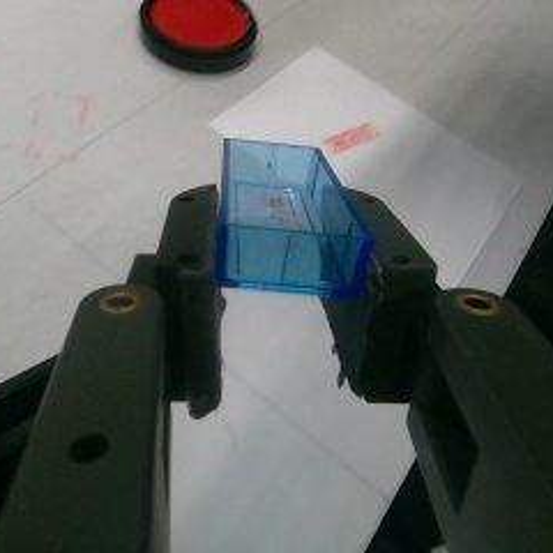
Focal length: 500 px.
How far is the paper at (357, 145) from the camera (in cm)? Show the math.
True size ~ 14.7 cm
Edge pixels: (266, 83), (488, 235)
Size in the image = sqrt((488 - 266)**2 + (235 - 83)**2) = 269 px
Depth = focal length * true size / size in the image = 500 * 14.7 / 269 = 27.3 cm
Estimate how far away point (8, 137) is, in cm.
23.8
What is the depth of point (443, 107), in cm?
30.3
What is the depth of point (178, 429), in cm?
18.2
